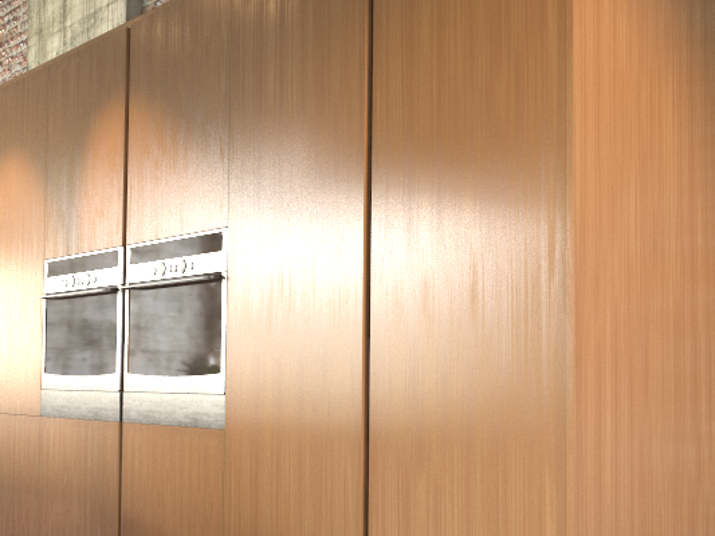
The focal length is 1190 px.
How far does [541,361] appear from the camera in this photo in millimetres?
3335

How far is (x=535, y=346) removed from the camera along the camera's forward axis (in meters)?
3.35

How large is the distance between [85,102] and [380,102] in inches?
90.6

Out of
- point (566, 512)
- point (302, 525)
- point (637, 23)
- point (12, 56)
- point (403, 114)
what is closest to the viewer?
point (566, 512)

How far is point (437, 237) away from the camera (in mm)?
3713

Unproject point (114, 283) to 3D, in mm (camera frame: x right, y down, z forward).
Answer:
(-1110, 72, 5439)

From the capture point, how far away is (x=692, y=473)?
11.6 feet

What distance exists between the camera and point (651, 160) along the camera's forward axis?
11.5 feet

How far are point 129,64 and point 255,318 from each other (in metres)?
1.64

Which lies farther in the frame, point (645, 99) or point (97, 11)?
point (97, 11)

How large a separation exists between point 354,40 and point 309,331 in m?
1.02

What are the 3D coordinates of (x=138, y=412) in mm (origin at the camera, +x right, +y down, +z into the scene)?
(-957, 631, 5180)

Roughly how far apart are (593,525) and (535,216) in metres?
0.88

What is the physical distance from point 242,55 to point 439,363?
1.68m

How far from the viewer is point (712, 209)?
3682 millimetres

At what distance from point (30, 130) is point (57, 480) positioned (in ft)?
6.09

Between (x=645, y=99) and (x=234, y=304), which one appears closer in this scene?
(x=645, y=99)

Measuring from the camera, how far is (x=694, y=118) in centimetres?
365

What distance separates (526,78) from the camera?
3.46 meters

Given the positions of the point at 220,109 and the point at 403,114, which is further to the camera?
the point at 220,109

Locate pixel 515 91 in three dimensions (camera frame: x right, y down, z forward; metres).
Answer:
(0.46, -0.51, 3.49)

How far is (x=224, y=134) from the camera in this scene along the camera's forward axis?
4.76 metres

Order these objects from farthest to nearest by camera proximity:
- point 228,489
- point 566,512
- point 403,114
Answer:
point 228,489, point 403,114, point 566,512
